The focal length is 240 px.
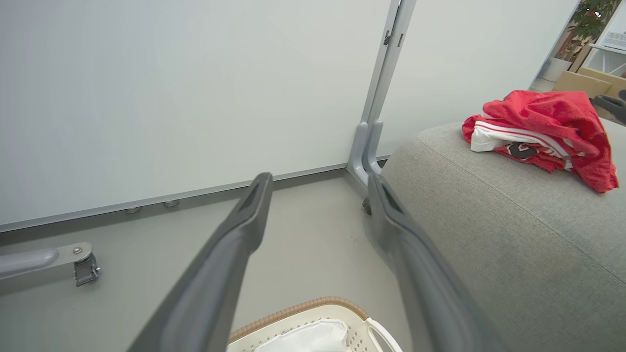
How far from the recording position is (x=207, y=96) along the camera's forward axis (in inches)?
21.50

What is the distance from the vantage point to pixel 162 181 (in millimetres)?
620

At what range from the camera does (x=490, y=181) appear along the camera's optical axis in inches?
16.23

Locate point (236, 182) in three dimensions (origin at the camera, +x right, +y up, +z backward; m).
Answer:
(-0.237, 0.013, -0.724)

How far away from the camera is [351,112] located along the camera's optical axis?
752 millimetres

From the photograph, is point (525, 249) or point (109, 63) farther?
point (109, 63)

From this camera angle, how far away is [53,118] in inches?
17.30

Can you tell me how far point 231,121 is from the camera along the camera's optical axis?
606 mm

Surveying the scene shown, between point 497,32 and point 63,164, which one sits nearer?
point 63,164

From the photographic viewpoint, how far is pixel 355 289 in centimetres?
58.9

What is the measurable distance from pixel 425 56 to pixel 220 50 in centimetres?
61.8

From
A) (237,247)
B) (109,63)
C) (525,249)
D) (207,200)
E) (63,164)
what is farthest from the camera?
(207,200)

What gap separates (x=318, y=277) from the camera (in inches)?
23.69

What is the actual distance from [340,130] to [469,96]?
60.5cm

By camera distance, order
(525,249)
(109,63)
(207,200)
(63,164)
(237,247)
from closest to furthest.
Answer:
(237,247)
(525,249)
(109,63)
(63,164)
(207,200)

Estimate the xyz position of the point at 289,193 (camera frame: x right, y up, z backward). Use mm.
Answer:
(-86, -24, -838)

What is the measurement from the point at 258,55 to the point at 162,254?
54.2cm

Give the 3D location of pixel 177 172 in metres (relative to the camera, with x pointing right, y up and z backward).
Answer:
(-0.363, 0.039, -0.623)

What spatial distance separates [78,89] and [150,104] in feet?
0.41

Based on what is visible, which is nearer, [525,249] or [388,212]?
[388,212]

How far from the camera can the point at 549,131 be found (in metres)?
0.37

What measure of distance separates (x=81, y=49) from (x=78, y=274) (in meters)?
0.47

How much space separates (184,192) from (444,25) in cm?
91.7
